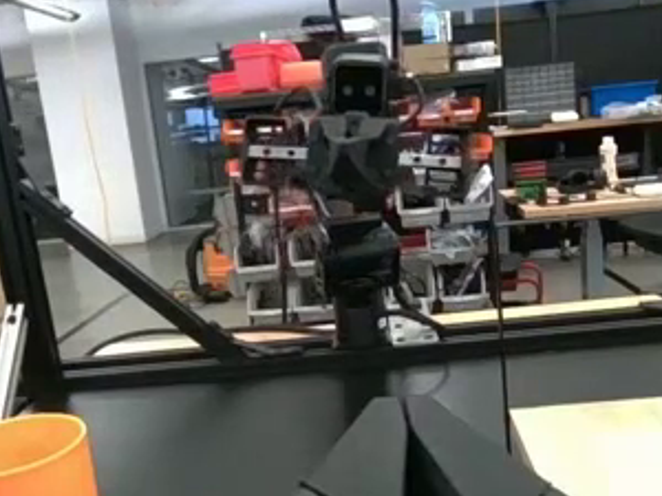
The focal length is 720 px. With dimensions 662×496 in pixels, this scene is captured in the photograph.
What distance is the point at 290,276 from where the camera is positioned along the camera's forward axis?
232.3cm

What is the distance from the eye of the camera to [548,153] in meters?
3.703

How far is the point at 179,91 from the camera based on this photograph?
17.059 feet

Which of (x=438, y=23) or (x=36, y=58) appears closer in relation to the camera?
(x=438, y=23)

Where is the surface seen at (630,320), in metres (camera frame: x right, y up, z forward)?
(0.331, -0.081, 0.784)

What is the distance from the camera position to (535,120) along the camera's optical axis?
3606 mm

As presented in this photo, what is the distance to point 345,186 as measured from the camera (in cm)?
54.8

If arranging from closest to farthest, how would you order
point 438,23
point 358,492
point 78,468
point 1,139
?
point 358,492 < point 78,468 < point 1,139 < point 438,23

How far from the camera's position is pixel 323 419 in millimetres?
633

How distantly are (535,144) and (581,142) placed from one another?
253 mm

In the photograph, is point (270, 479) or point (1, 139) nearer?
point (270, 479)

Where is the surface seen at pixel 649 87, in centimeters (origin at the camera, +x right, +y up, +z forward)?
(170.7, 85.7, 387.6)

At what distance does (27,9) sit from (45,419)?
5330 mm

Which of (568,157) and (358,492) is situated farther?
(568,157)

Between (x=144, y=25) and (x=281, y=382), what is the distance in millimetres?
4975

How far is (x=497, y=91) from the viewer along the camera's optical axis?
220.3 centimetres

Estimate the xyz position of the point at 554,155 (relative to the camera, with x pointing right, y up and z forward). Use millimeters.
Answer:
(1150, 471, 3704)

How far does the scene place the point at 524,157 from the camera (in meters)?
3.706

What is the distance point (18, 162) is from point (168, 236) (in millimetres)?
4553

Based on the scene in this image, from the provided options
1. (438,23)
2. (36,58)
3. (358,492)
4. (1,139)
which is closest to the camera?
(358,492)

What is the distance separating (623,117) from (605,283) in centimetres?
117.3

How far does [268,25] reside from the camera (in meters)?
5.199
